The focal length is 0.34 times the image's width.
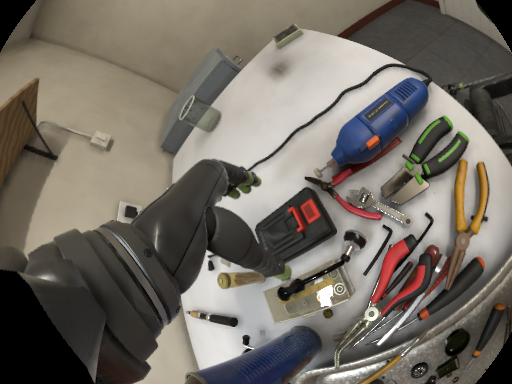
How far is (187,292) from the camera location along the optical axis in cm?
41.0

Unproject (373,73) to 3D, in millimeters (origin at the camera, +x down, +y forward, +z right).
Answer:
(-191, 193, 189)

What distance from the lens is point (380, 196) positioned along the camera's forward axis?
0.566ft

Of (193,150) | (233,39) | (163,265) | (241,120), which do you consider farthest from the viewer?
(233,39)

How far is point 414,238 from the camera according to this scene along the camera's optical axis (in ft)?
0.39

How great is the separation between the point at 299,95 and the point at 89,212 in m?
0.65

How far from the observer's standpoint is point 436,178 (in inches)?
4.87

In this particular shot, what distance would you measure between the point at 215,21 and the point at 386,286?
1557 mm

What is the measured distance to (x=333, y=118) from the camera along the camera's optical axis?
241 millimetres

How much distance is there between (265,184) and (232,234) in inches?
8.44

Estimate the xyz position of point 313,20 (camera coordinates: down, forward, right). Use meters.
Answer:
(-1.436, 0.912, 0.482)

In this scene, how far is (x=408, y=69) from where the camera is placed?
0.493ft

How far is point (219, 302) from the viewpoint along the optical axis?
0.31 metres

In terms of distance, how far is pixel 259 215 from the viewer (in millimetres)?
300

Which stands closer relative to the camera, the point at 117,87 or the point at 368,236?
the point at 368,236

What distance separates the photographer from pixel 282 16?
870 mm

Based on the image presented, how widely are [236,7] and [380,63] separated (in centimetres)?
129.5

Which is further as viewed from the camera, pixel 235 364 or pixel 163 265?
pixel 235 364

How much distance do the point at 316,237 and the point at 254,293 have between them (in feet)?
0.51

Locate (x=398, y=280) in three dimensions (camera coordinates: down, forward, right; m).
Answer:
(0.094, 0.126, 0.151)

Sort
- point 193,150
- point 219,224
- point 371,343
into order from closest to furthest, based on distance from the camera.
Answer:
point 219,224, point 371,343, point 193,150

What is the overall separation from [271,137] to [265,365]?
13.68 inches

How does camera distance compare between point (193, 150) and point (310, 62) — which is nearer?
point (310, 62)
